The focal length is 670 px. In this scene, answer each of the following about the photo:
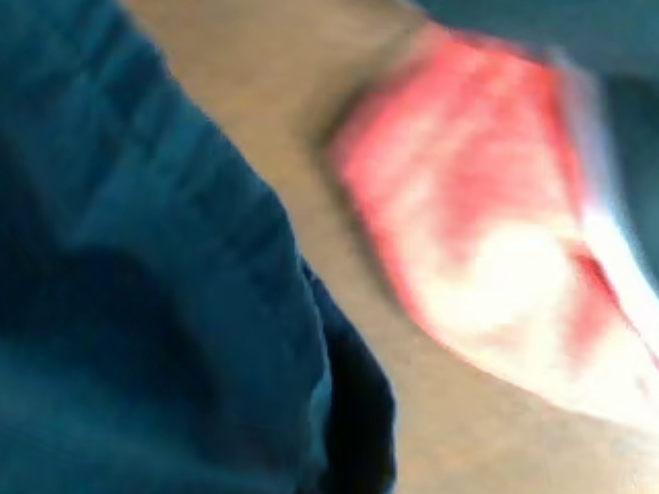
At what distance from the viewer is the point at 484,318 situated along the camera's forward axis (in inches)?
5.96

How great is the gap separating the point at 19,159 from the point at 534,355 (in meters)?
0.124

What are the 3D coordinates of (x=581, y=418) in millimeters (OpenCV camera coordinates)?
(67, 46, 176)

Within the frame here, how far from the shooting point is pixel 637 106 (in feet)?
0.405

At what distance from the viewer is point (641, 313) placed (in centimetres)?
14.8

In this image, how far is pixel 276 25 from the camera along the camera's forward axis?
0.138m

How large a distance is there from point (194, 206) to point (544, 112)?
0.252 ft

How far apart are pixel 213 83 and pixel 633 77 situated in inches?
3.24

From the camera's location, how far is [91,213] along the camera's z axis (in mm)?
148

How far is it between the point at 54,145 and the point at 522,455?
0.141 m

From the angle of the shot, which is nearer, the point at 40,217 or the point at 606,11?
the point at 606,11

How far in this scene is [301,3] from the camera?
136mm

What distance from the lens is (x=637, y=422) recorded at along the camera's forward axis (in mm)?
177

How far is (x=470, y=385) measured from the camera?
6.76 inches

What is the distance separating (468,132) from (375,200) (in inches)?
0.94

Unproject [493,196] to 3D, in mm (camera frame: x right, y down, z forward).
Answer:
(34, -11, 140)

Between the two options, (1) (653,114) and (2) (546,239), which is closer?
(1) (653,114)

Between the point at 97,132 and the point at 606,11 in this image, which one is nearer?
the point at 606,11

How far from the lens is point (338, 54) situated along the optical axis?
140mm

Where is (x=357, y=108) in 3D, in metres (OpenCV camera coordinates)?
(0.006, -0.030, 0.144)

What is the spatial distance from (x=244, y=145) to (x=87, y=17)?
0.130 feet
